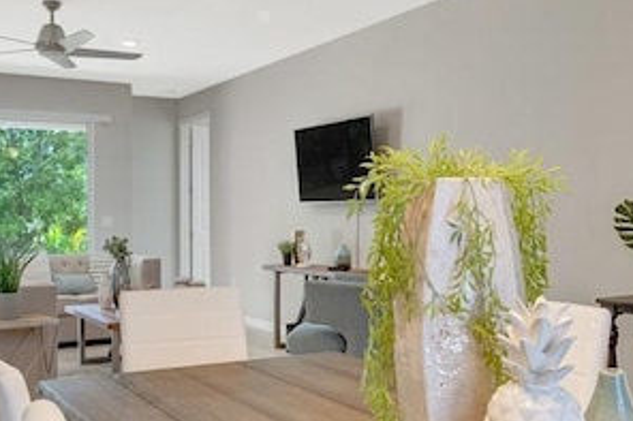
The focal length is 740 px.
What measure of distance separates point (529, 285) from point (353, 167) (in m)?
4.72

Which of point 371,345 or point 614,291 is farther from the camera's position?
point 614,291

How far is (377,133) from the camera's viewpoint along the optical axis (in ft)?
19.1

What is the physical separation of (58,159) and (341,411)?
6.99 metres

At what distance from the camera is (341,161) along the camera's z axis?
19.9 ft

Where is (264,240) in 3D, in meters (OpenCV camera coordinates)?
(-0.54, 0.30, 7.41)

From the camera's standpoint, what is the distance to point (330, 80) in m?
6.42

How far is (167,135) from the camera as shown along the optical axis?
30.8 ft

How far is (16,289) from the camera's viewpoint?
3.92 meters

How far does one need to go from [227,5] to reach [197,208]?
4.09m

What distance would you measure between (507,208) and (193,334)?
4.70 ft

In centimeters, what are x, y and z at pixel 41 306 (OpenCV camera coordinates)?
(-156, 55, 410)

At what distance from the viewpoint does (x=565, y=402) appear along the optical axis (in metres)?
1.03

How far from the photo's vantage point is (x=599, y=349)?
75.4 inches

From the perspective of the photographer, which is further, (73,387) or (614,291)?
(614,291)

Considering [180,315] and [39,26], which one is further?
[39,26]

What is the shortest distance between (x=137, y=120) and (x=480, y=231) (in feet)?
27.8

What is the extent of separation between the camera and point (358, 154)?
5.90 m

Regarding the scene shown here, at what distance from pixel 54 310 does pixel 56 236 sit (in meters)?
3.94

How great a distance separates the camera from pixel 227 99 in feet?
26.9

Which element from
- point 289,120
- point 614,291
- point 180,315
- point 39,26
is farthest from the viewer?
point 289,120

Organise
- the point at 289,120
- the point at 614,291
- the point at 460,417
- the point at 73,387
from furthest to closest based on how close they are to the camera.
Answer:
the point at 289,120 → the point at 614,291 → the point at 73,387 → the point at 460,417

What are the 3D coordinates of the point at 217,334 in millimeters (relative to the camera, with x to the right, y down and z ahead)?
(-333, 412, 2435)
